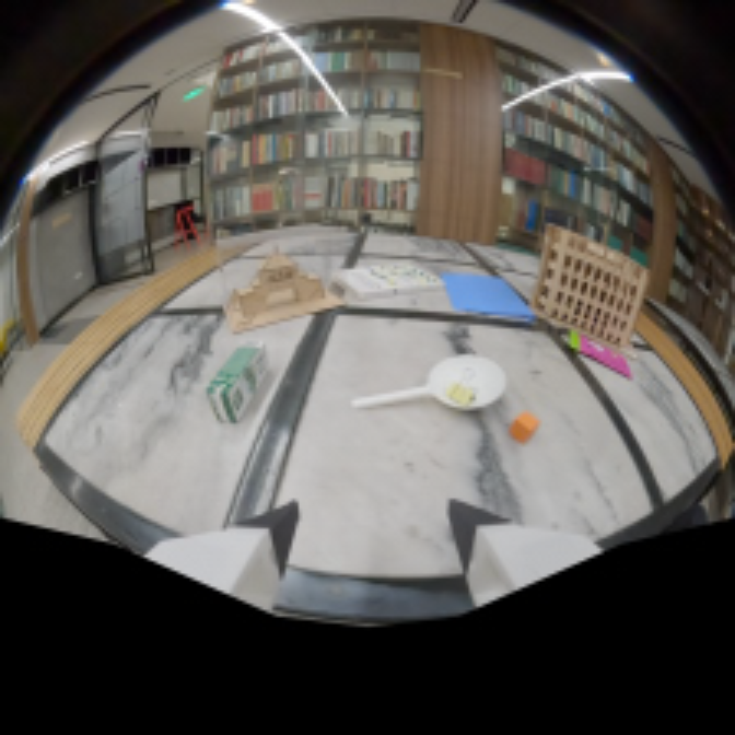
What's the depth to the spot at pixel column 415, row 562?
8.7 inches.
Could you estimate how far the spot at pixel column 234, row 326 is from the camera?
23.0 inches.
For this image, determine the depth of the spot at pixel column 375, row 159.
73.1 inches.
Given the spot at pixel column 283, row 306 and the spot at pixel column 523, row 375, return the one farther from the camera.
The spot at pixel column 283, row 306.
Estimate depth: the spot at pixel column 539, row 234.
80.5 inches.
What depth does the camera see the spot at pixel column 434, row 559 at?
8.8 inches.
